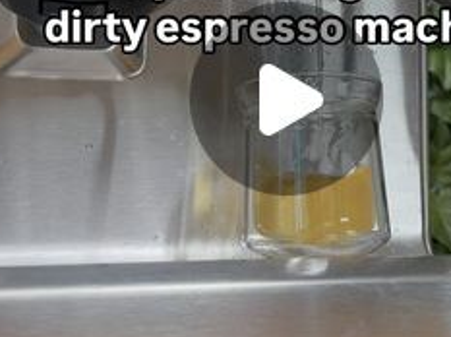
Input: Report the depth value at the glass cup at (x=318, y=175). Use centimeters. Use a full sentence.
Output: The estimated depth of the glass cup at (x=318, y=175) from the camera is 79.2 centimetres.
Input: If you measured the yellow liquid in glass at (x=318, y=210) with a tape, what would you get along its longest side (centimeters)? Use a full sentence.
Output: In the real world, the longest dimension of the yellow liquid in glass at (x=318, y=210) is about 5.6 centimetres.
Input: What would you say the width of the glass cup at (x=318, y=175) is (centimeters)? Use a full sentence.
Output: The span of the glass cup at (x=318, y=175) from edge to edge is 6.4 centimetres.
